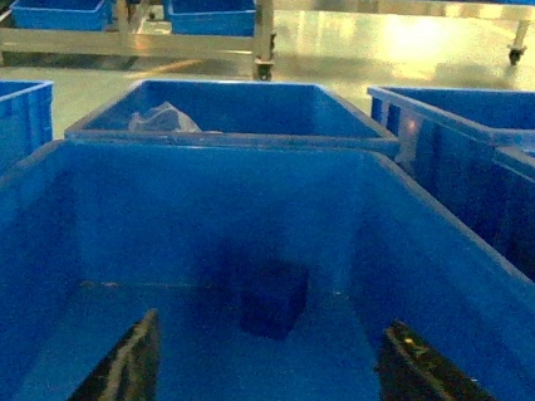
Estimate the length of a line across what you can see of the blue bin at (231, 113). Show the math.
True size ≈ 34.7 cm
Endpoints: (105, 106), (373, 121)
Size in pixels = √((373 − 105)² + (121 − 106)²) = 268 px
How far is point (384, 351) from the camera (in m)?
0.096
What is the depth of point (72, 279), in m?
0.511
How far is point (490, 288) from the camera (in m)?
0.261
